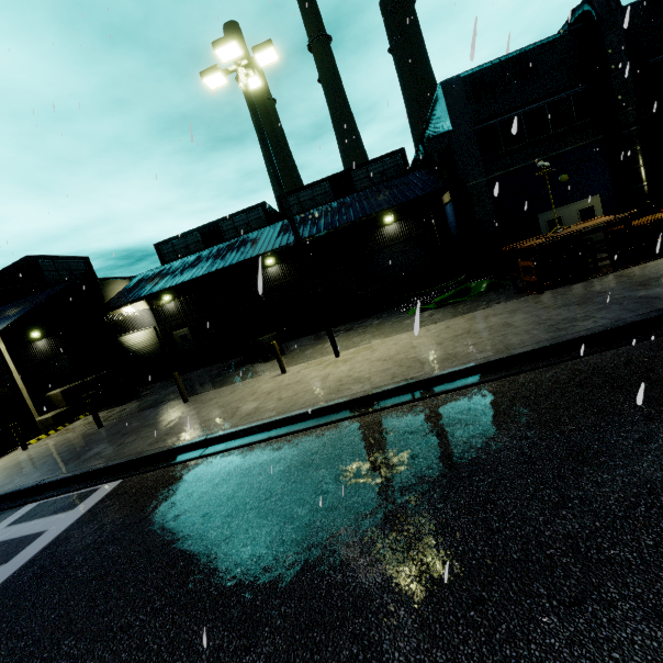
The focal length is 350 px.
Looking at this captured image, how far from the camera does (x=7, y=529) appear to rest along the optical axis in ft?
25.4

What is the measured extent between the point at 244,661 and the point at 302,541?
1320mm

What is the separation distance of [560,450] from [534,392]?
1788mm

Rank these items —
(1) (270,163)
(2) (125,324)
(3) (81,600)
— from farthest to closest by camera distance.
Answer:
(2) (125,324) → (1) (270,163) → (3) (81,600)

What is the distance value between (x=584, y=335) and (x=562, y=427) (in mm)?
3099

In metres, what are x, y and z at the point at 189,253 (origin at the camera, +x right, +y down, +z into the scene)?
(-12.58, -6.94, 31.42)

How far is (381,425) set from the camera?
663cm

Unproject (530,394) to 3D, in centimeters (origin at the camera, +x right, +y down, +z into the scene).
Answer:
(338, 107, 589)

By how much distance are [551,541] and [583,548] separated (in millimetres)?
241

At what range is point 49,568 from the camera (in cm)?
560

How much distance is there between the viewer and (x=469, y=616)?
2775 millimetres

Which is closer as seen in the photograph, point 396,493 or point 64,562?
point 396,493

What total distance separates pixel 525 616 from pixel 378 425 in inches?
161

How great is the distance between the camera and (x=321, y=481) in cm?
543

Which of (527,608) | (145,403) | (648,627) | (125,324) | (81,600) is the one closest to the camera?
(648,627)

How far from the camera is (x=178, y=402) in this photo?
13.9m

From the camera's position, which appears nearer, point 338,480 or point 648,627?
point 648,627

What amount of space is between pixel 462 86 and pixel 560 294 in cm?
1261

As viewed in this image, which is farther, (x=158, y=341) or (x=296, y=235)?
(x=158, y=341)

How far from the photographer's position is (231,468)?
6.99 m

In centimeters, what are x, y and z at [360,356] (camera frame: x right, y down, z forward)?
(96, 81, 1141)

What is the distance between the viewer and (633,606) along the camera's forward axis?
2465mm

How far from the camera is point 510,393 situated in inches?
242
